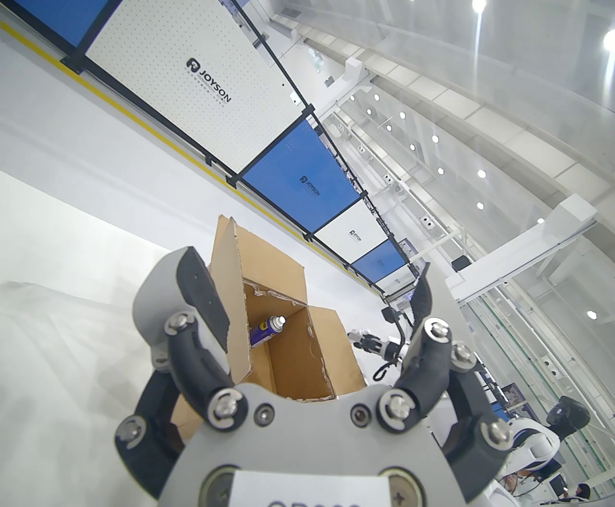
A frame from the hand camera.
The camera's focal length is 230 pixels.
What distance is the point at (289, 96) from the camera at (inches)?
87.7 in
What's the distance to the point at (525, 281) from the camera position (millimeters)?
6587 mm
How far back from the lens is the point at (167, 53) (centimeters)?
167.3 cm
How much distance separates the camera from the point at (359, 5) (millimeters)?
5325 mm
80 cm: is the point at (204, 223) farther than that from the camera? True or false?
True
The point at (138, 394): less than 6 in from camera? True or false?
False
